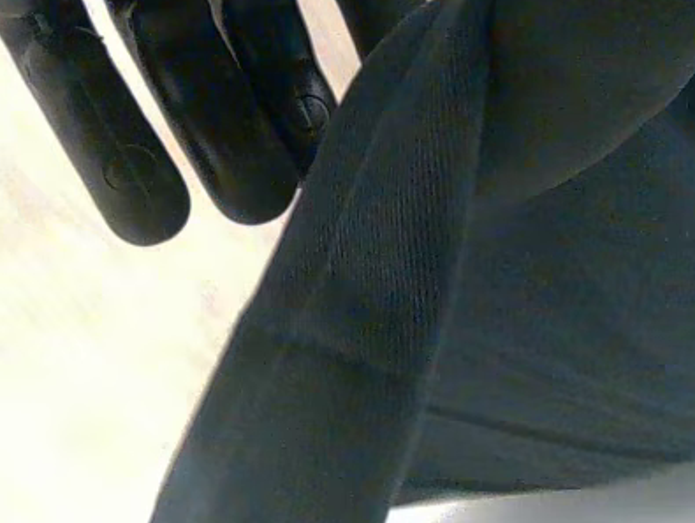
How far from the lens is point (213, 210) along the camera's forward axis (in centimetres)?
62.0

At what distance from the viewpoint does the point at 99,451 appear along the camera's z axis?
2.041ft

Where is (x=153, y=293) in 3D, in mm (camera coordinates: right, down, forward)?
(-173, 28, 617)

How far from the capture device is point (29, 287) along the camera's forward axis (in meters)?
0.591

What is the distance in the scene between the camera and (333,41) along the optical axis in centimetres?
62.9

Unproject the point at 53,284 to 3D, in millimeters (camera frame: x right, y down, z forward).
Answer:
(-256, 20, 596)

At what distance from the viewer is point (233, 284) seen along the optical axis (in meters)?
0.633

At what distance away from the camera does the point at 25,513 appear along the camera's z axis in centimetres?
61.3

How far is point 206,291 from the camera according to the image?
0.628 metres

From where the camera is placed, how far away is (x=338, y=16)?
2.051 ft

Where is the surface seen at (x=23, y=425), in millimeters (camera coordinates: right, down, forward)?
(-285, 144, 604)

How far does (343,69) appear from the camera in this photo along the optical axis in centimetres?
63.4
